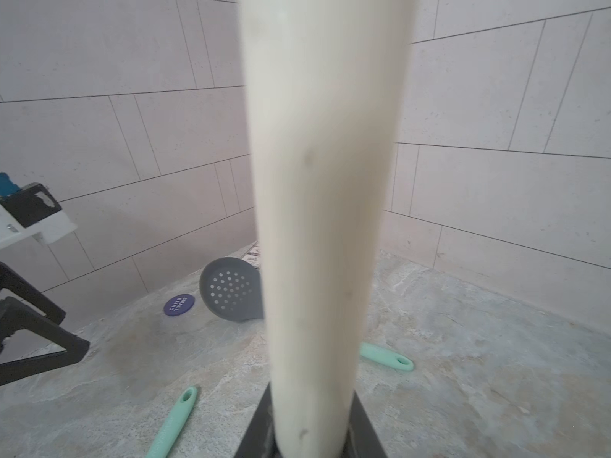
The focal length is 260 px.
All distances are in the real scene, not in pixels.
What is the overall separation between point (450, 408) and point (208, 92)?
0.62m

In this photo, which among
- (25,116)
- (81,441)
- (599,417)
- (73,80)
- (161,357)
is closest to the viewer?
(599,417)

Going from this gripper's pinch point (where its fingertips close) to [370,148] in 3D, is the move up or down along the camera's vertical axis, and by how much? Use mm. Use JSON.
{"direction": "up", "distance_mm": 66}

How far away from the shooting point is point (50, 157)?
408 millimetres

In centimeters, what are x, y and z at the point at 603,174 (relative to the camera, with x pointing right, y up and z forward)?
(33.8, 5.7, 29.3)

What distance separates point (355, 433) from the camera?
6.3cm

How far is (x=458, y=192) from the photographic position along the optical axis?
1.306ft

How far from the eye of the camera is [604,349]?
0.30 meters

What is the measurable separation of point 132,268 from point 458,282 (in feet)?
2.05

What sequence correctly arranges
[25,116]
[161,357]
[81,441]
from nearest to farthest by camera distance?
[81,441] → [161,357] → [25,116]

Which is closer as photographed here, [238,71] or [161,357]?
[161,357]

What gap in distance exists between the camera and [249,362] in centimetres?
33.4

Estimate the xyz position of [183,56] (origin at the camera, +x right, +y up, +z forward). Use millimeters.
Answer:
(-228, 298, 496)

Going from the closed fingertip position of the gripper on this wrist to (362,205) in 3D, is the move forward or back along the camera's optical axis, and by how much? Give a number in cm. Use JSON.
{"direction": "back", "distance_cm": 5.3}

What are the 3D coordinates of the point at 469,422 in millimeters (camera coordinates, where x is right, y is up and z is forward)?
(166, -182, 249)

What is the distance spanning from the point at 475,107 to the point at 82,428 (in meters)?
0.61

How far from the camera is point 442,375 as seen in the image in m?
0.29

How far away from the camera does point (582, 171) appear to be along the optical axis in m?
0.30

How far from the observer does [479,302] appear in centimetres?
38.5

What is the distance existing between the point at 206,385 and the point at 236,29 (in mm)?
611

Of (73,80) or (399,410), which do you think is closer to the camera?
(399,410)

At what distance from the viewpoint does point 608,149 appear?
0.932ft

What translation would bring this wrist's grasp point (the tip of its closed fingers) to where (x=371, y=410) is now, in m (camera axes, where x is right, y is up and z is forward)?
(0.070, -0.127, 0.175)

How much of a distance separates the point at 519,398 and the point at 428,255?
9.18 inches

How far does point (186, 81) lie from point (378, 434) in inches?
23.82

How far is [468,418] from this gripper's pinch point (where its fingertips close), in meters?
0.26

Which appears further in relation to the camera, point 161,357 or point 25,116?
point 25,116
